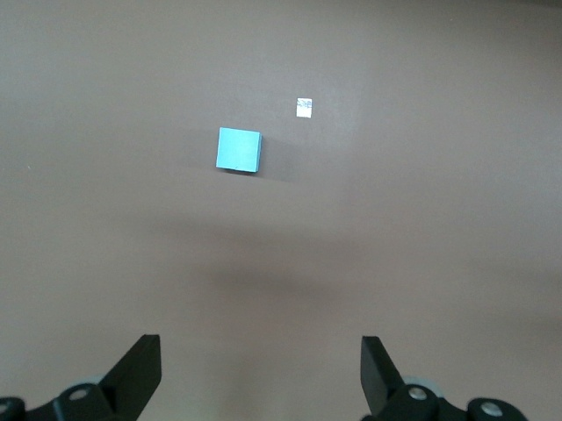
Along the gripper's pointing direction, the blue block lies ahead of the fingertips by 38.0 centimeters.
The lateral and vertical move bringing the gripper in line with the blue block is 6.0 centimeters to the left and 13.7 centimeters up.
